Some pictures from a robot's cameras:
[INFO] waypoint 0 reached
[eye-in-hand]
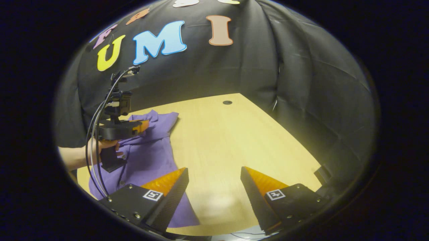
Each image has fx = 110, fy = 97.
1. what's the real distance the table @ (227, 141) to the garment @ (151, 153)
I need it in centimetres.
27.0
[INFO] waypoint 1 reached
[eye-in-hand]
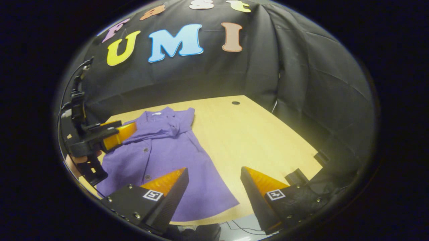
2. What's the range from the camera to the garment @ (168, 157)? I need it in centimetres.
30.9
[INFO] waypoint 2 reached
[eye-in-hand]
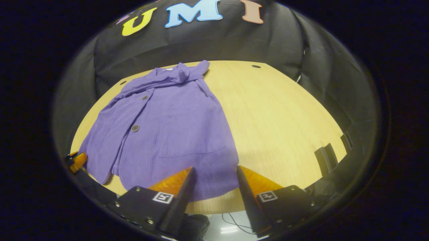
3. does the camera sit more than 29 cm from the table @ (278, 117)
no
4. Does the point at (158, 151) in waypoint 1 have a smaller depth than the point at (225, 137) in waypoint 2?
no
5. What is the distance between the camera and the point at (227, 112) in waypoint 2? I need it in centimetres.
24.0
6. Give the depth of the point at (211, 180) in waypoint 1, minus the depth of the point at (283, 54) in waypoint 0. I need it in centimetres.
-17.7
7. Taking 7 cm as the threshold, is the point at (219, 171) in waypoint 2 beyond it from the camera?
yes
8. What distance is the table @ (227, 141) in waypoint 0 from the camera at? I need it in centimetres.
35.7
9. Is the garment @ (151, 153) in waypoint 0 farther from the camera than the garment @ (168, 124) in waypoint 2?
yes
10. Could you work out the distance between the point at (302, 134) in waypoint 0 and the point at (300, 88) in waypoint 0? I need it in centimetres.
32.3
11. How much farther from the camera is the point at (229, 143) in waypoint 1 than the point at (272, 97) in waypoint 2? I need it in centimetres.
9.8
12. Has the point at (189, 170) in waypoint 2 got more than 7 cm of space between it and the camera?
yes
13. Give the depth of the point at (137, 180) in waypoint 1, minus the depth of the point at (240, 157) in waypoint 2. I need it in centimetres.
4.5
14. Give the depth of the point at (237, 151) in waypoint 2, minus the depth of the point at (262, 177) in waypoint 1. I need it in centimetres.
6.7
